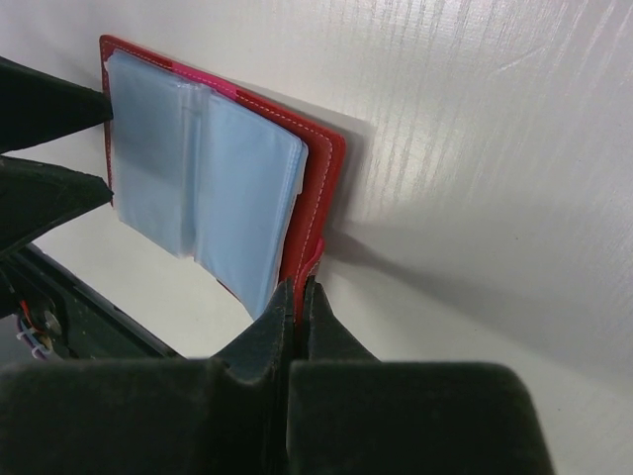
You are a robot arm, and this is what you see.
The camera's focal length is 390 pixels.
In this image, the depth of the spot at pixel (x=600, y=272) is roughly 4.6in.
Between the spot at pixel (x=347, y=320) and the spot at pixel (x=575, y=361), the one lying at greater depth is the spot at pixel (x=347, y=320).
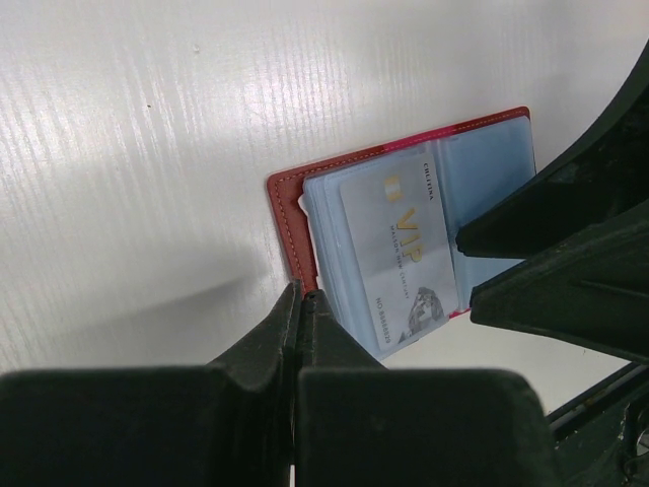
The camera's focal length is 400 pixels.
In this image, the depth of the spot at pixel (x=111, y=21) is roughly 5.2in.
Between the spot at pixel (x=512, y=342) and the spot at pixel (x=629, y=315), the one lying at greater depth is the spot at pixel (x=512, y=342).
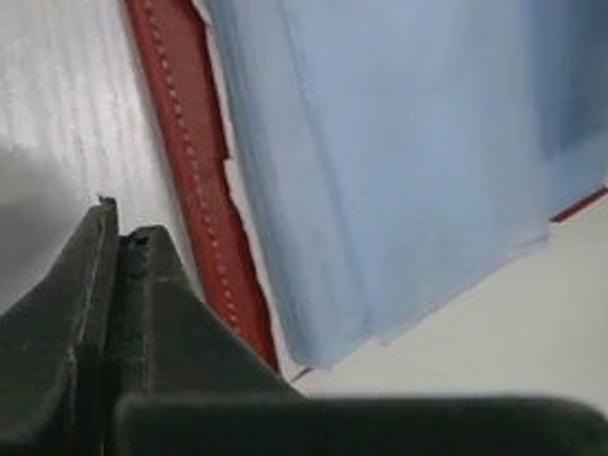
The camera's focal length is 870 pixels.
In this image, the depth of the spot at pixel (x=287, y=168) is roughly 6.9in.
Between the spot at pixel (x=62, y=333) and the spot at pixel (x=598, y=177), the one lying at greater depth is the spot at pixel (x=598, y=177).
